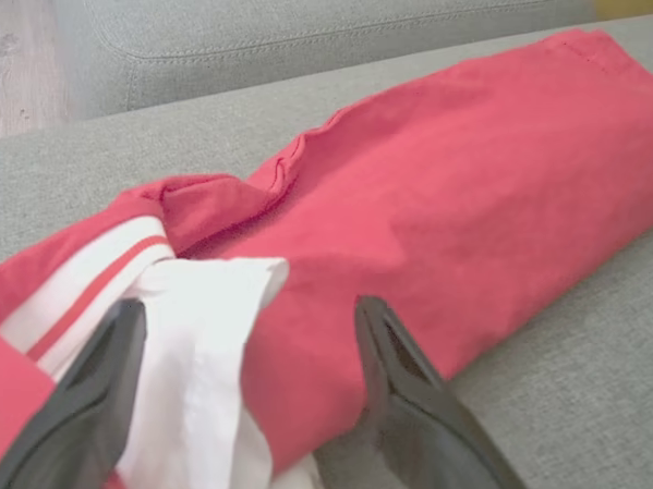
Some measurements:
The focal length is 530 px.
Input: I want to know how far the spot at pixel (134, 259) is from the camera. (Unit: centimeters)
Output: Approximately 12.9 centimeters.
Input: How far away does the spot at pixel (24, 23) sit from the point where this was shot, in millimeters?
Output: The spot at pixel (24, 23) sits about 1311 millimeters away.
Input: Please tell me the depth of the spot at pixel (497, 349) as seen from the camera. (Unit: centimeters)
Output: Roughly 17.8 centimeters from the viewpoint.
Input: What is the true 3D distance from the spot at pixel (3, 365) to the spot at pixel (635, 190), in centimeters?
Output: ~20.9 centimeters
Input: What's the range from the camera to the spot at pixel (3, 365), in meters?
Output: About 0.108 meters.
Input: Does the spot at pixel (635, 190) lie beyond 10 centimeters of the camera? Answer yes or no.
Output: Yes
